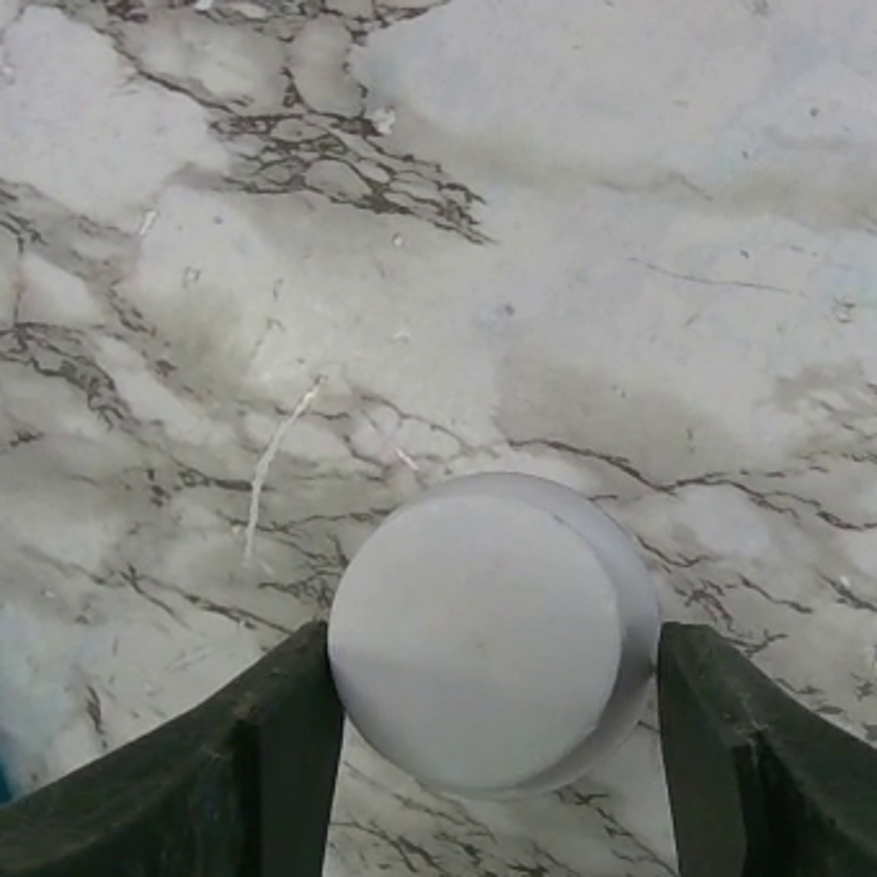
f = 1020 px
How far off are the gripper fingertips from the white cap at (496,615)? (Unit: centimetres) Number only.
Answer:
1.8
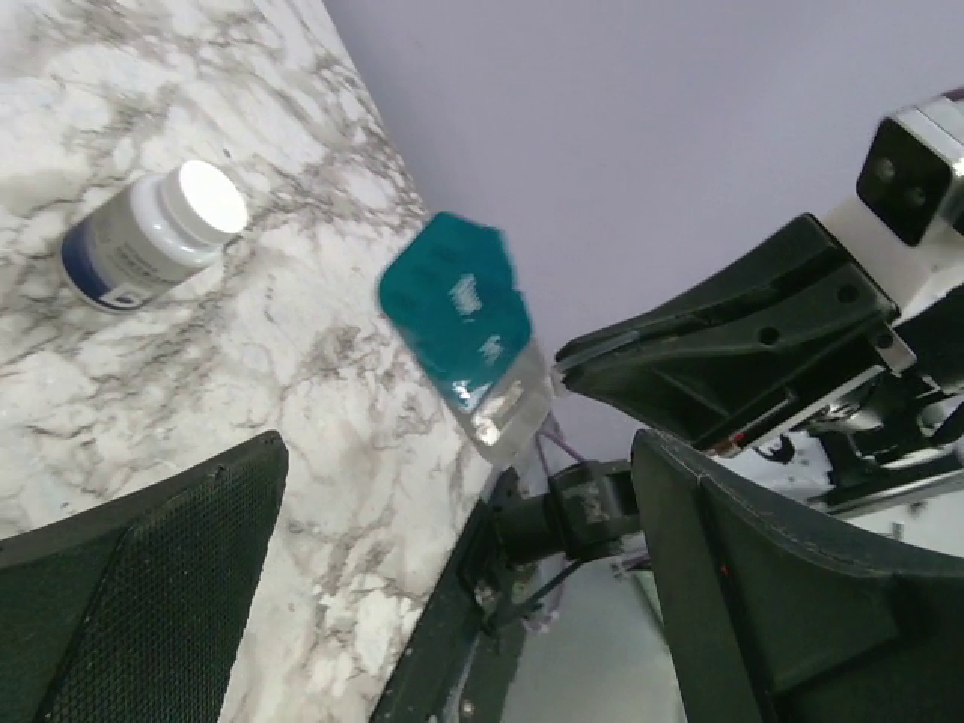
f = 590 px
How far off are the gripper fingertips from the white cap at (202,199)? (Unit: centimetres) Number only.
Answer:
20.1
